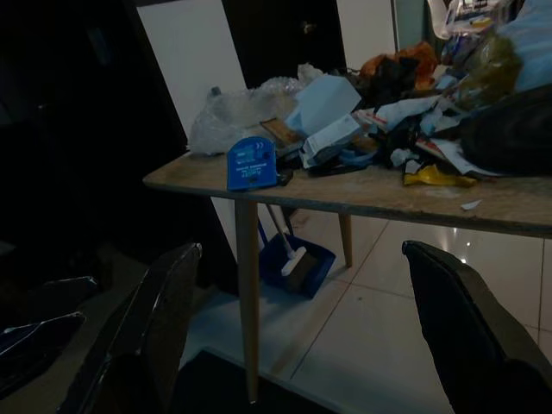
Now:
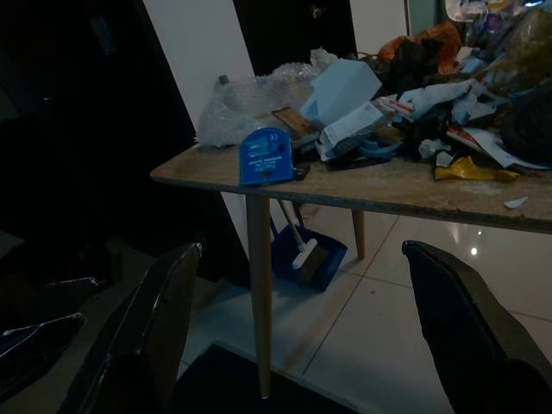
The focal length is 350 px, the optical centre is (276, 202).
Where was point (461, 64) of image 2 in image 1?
[436, 80]
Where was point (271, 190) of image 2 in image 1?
[256, 194]
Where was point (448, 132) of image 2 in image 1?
[416, 142]
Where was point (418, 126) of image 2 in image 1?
[390, 137]
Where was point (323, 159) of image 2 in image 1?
[305, 166]
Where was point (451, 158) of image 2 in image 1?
[418, 165]
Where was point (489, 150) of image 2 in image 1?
[451, 159]
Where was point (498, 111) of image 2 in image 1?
[461, 124]
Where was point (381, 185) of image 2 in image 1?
[356, 190]
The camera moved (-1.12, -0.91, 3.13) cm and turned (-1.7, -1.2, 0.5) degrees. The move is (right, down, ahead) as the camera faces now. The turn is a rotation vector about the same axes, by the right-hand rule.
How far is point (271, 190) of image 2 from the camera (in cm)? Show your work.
Same point in image 1: (256, 194)
Lens distortion: small
Corrected for the turn = (256, 194) rotated by (1.7, 1.2, -0.5) degrees = (263, 184)
Disparity in x = 263 − 271 = -8 px, too small to triangulate
Estimated depth ≈ 45.7 cm
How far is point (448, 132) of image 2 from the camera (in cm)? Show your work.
Same point in image 1: (416, 142)
Lens distortion: small
Corrected for the turn = (416, 142) rotated by (1.7, 1.2, -0.5) degrees = (425, 129)
Disparity in x = 425 − 448 = -23 px
Pixels from centre = 425 − 276 = 149 px
Depth = (focal length × move right − pixels from centre × move ahead) ÷ disparity = (350 × (-1.12) − 149 × 3.13) ÷ (-23) = (-392 − 466.37) ÷ (-23) = -858.37 ÷ (-23) = 37.3 cm
